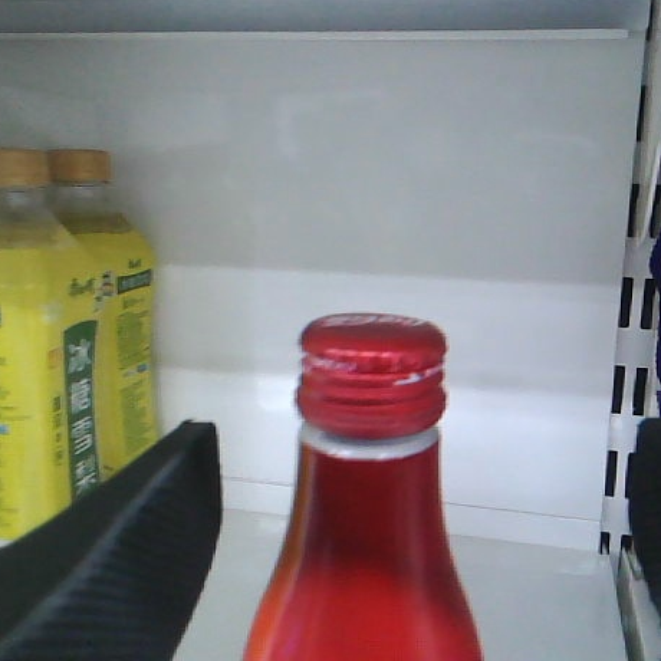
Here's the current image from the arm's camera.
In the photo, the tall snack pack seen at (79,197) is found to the left of the gripper.
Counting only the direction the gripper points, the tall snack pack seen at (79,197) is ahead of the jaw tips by 270 millimetres.
